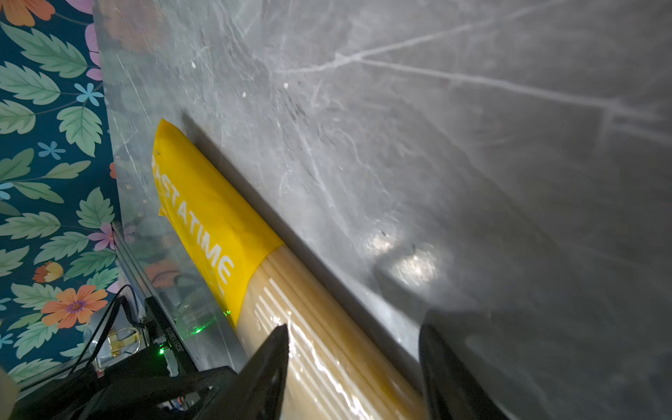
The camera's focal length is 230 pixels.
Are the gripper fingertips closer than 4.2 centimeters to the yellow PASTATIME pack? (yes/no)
No.
